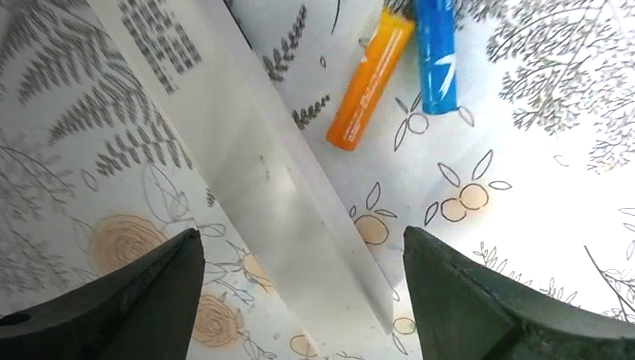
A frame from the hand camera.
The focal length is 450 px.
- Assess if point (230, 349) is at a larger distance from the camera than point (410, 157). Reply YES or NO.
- YES.
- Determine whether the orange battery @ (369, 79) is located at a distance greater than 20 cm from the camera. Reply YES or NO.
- NO.
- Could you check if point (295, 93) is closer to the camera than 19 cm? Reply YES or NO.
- YES.
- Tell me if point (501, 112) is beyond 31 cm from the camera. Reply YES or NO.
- NO.
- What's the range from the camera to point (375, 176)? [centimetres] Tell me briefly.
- Approximately 15.3 cm.
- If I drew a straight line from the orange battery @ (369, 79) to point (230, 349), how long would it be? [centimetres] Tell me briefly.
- About 13.1 cm.
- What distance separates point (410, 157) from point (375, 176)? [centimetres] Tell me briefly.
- About 1.4 cm.
